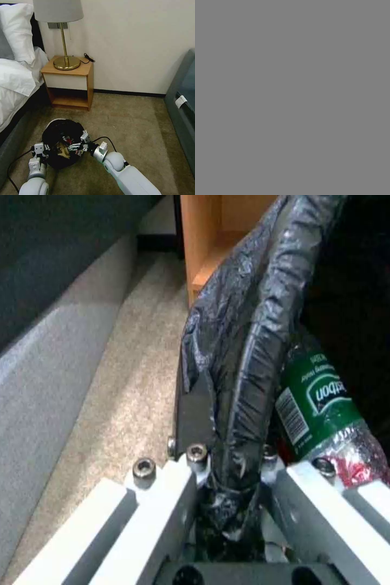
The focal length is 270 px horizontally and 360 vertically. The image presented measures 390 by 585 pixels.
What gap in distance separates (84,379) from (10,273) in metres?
0.233

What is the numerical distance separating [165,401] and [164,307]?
28.4 cm

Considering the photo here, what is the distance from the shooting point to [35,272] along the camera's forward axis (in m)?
0.349

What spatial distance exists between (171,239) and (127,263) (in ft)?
0.750

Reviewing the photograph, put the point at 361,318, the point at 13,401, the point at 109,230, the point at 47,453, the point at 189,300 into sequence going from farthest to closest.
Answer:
the point at 189,300, the point at 109,230, the point at 47,453, the point at 13,401, the point at 361,318

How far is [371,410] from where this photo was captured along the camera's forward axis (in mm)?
237

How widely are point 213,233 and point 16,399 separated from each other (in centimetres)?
63.3

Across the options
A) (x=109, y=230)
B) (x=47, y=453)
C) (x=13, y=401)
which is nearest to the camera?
(x=13, y=401)

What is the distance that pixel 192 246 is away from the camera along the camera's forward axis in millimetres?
627

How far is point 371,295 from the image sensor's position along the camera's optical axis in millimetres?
208

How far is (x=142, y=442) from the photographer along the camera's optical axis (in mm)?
468

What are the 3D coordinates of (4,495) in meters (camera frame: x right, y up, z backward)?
(-0.244, -0.102, -0.331)

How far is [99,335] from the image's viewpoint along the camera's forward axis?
591mm

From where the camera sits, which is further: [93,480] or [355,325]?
[93,480]

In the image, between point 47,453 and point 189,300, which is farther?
point 189,300

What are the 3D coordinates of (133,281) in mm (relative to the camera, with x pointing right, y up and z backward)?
(-199, 260, -839)

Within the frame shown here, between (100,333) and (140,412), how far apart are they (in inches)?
7.46

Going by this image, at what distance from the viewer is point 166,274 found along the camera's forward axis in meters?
0.853

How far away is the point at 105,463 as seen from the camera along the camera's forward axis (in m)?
0.444

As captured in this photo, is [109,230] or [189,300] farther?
[189,300]

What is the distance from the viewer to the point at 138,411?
20.19 inches

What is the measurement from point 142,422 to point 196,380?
37.7cm

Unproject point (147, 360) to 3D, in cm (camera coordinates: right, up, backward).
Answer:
(-11.1, 5.1, -60.6)
